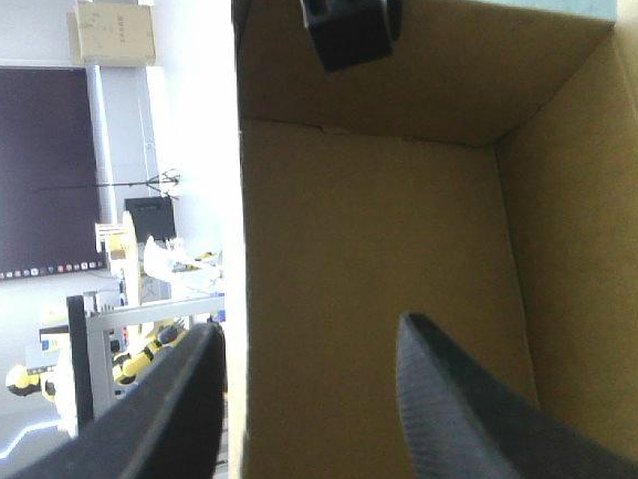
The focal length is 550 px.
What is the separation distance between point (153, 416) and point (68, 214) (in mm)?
5341

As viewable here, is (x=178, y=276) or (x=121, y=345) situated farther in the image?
(x=121, y=345)

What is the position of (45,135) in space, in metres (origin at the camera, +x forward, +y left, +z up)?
(4.823, 2.444, 0.933)

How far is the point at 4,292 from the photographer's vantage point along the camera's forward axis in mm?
4720

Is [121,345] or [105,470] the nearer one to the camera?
[105,470]

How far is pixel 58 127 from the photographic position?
4.862m

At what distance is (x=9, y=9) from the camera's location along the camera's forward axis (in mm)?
4565

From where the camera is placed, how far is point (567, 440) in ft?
0.240

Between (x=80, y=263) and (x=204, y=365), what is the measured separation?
5.325m

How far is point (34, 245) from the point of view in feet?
15.753

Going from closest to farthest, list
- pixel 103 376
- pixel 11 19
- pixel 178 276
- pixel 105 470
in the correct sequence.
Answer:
pixel 105 470, pixel 103 376, pixel 178 276, pixel 11 19

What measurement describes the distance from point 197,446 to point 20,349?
5.351 m

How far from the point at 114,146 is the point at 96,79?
0.656 meters

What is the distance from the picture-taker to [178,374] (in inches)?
3.66

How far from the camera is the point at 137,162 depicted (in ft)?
16.718

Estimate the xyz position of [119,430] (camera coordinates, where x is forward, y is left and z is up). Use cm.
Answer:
(7.7, 2.8, -2.7)

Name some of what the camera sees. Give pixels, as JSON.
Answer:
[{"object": "brown inner walls", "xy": [373, 252]}]

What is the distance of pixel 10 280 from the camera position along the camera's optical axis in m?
4.741
